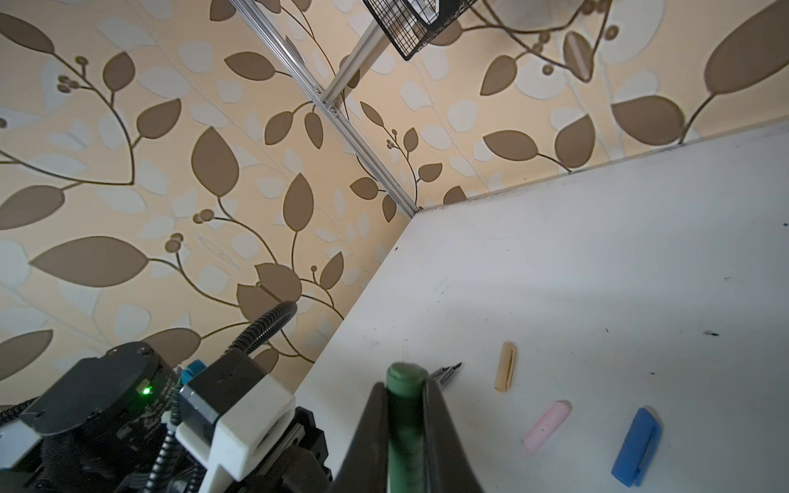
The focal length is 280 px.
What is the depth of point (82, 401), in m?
0.163
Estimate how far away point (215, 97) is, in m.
0.676
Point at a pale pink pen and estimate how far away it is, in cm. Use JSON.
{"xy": [554, 416], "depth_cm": 27.6}
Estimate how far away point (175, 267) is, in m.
0.613
